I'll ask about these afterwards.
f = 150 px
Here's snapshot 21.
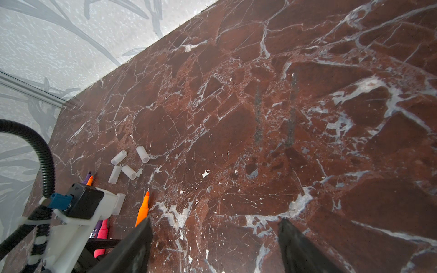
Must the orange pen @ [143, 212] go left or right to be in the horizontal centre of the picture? right
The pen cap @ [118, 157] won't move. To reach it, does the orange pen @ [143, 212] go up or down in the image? up
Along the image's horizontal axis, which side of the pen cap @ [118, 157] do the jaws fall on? right
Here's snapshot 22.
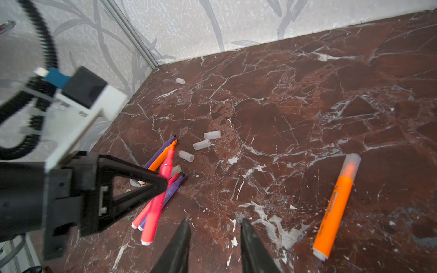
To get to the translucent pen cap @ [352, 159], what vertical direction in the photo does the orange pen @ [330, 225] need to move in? up
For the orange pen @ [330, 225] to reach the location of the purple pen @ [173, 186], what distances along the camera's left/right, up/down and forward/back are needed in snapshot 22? left by 21.6 centimetres, up by 0.6 centimetres, forward by 12.5 centimetres
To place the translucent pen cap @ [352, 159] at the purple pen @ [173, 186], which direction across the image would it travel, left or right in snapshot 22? left
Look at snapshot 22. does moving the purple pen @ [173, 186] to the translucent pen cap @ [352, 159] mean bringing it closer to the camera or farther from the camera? closer
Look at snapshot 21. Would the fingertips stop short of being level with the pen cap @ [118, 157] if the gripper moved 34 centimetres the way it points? no
